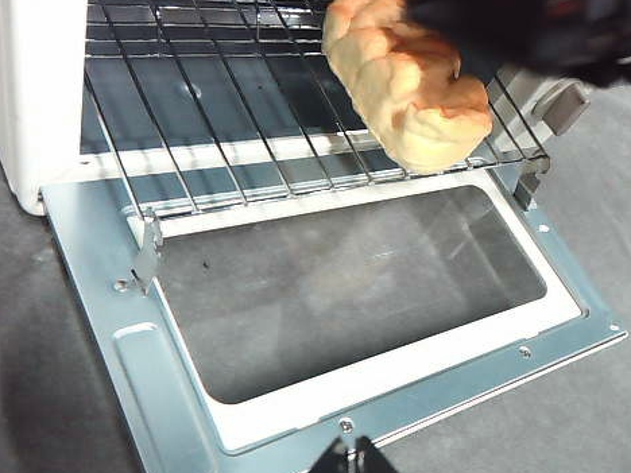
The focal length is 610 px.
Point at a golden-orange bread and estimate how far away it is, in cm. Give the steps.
Position in the image: (425, 112)
Edges: (355, 106), (446, 42)
Size in the image = sqrt((446 - 355)^2 + (106 - 42)^2) = 111 px
Real size: about 5.3 cm
Distance = focal length * real size / size in the image = 610 * 5.3 / 111 = 29.1 cm
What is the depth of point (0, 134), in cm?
26.7
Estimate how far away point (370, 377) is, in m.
0.28
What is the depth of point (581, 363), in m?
0.41
